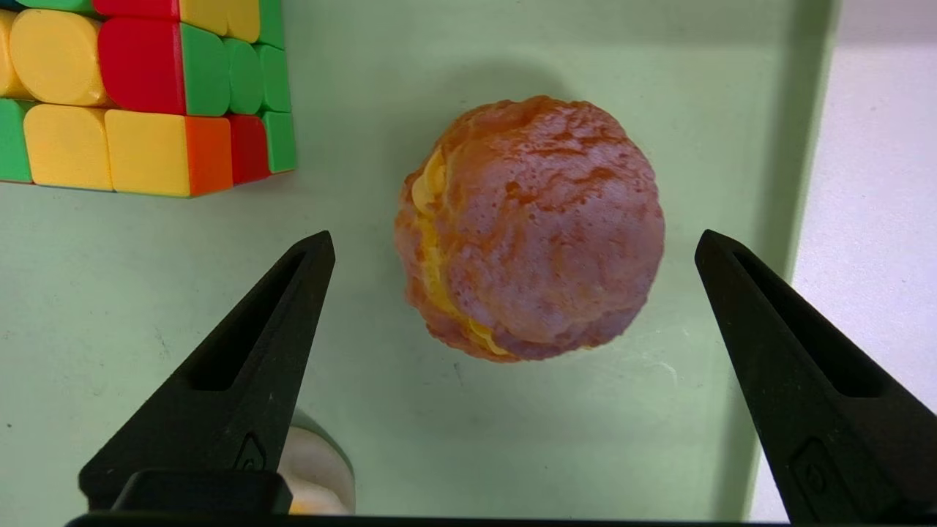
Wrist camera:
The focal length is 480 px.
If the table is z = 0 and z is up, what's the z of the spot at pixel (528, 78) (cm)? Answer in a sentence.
It's 0.0 centimeters up.
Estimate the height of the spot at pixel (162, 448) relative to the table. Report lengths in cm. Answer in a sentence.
It's 10.5 centimeters up.
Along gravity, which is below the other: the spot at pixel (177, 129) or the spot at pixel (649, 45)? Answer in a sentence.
The spot at pixel (649, 45) is lower.
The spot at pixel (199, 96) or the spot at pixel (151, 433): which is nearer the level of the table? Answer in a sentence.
The spot at pixel (199, 96) is lower.
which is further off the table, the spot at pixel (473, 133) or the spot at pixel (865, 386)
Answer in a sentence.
It's the spot at pixel (865, 386).
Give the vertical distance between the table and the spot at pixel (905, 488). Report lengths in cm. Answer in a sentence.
Its height is 10.8 centimeters.
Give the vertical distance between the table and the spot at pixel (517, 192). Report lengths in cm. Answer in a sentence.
It's 5.5 centimeters up.
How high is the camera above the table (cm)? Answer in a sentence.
It's 16.0 centimeters up.
